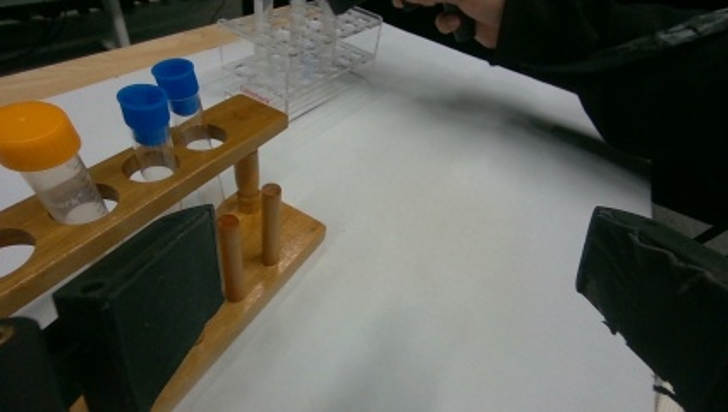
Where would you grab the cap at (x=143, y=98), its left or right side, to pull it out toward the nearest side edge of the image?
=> left
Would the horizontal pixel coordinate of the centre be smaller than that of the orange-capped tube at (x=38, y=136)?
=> no
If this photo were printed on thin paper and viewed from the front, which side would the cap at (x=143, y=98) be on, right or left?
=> left
